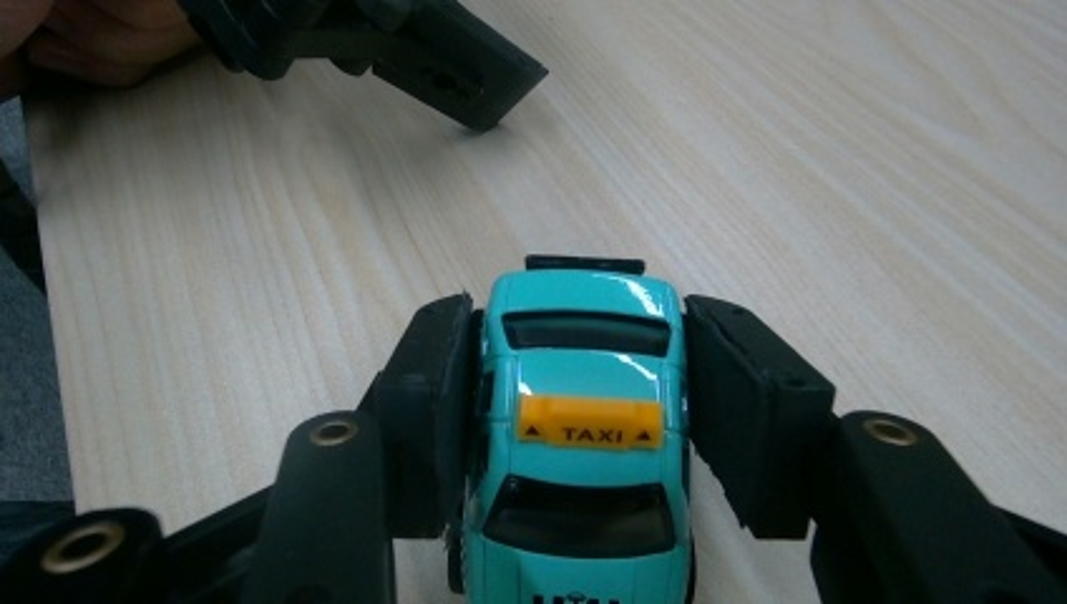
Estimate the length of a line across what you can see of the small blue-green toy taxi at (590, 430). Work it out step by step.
Actual size ≈ 2.7 cm
Edge pixels: (476, 430), (685, 430)
Size in the image = 685 - 476 = 209 px
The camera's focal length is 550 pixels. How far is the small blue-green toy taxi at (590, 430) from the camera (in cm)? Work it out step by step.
Depth = focal length * actual size / size in the image = 550 * 2.7 / 209 = 7.1 cm
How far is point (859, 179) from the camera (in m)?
0.15
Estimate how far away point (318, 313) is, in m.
0.13
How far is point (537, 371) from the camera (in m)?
0.07
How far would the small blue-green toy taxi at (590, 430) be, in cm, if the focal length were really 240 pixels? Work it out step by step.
Depth = focal length * actual size / size in the image = 240 * 2.7 / 209 = 3.1 cm
